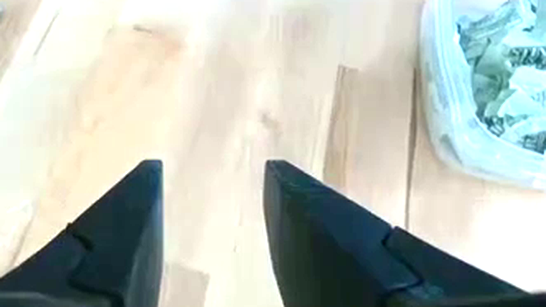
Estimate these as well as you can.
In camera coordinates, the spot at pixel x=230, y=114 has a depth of 28.6 cm.
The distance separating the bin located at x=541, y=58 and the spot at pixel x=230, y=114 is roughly 16.4 cm.
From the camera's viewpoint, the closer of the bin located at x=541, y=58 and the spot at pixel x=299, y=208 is the spot at pixel x=299, y=208.
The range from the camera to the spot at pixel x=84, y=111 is 26.7 cm.
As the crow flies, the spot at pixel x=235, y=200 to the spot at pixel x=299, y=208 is 18.4 cm.
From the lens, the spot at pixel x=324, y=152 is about 29.0 cm away.
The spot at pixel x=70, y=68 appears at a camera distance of 27.5 cm.
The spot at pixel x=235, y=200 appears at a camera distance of 26.8 cm.
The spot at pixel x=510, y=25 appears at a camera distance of 30.1 cm.
